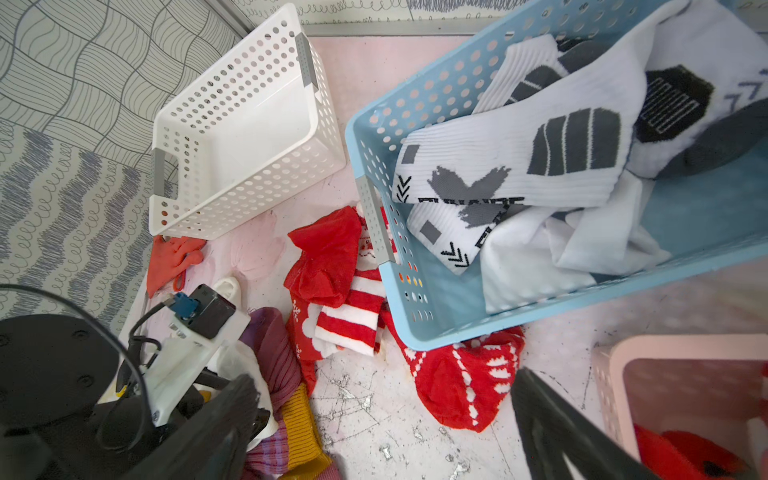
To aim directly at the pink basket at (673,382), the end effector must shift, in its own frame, down.
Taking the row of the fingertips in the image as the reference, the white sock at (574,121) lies above it.
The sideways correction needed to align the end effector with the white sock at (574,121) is 13.1 cm to the right.
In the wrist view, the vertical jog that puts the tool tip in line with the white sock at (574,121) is 7.1 cm up.
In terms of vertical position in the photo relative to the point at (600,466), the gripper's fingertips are further up.
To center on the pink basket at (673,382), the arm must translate right.
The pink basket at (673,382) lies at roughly 19.1 cm from the camera.
